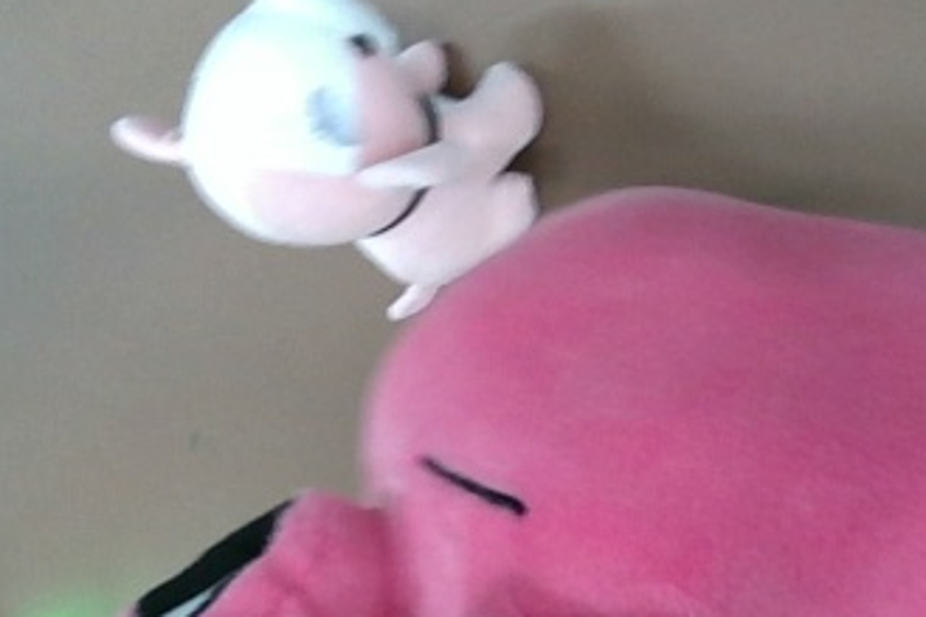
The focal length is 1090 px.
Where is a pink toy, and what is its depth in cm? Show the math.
Location: (322, 139)
Endpoints: (284, 241), (399, 41)
Size in pixels = √((399 - 284)² + (241 - 41)²) = 231 px
True size ≈ 10.2 cm
Depth = focal length × true size / size in pixels = 1090 × 10.2 / 231 = 48.1 cm
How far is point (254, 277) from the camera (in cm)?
70.4
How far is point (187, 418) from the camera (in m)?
0.786
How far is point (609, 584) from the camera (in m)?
0.157
